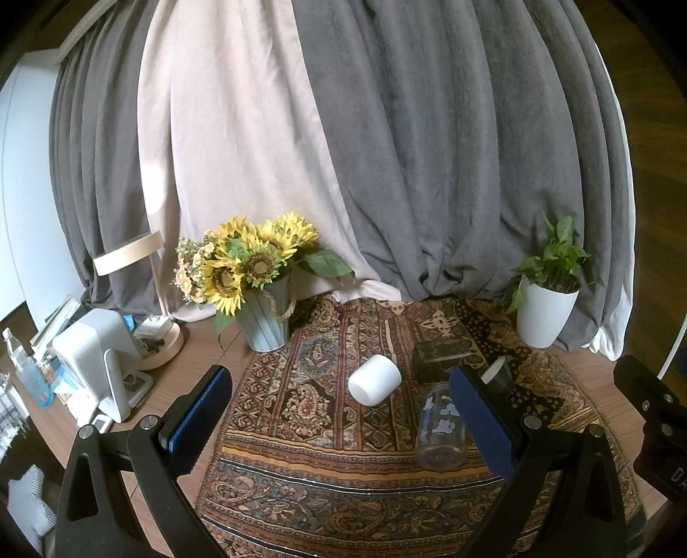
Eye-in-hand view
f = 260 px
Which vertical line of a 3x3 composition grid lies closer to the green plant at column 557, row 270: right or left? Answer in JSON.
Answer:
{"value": "right"}
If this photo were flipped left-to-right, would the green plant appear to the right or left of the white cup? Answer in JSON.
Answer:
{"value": "left"}
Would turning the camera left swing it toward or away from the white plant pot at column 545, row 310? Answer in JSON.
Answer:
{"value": "away from"}
